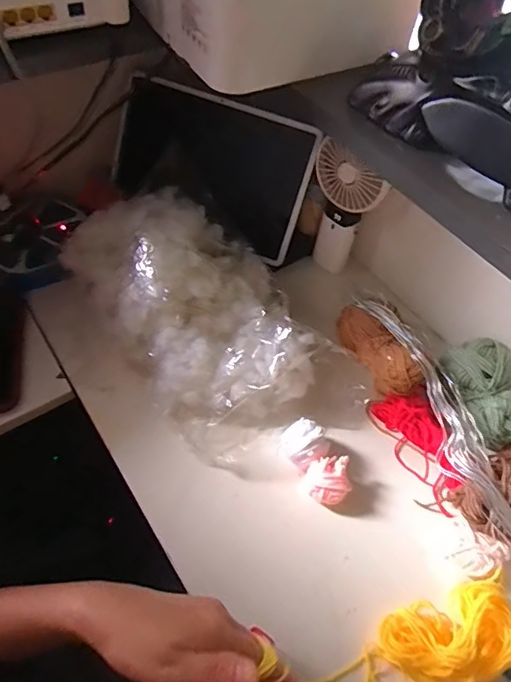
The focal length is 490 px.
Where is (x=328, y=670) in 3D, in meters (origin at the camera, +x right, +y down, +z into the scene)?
(0.057, 0.256, 0.378)

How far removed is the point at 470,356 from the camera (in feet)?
1.608

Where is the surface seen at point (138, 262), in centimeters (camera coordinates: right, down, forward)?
(-11.1, -7.4, 45.9)

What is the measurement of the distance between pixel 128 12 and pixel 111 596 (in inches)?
18.31

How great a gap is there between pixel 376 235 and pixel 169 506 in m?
0.388

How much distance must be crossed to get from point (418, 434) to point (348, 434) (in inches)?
2.73

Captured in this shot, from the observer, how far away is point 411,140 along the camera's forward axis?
1.198ft

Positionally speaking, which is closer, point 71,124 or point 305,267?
point 71,124

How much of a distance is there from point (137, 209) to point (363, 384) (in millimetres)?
290

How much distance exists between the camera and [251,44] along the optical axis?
36.3 cm

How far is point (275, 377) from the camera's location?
475 millimetres

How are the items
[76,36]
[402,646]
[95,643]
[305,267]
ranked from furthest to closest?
[305,267], [76,36], [402,646], [95,643]

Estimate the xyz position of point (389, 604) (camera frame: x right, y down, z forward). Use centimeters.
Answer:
(11.2, 22.0, 40.6)

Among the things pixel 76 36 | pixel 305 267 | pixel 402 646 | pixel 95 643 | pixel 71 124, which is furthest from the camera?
pixel 305 267

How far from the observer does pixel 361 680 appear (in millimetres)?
374

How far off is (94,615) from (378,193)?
44.9cm

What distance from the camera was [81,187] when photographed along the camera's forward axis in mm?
648

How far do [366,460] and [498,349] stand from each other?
6.82 inches

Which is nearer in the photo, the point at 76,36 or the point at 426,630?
the point at 426,630

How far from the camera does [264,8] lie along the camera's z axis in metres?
0.346

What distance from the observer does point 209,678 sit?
290 millimetres

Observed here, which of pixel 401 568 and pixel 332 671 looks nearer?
pixel 332 671

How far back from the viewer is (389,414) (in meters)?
0.498
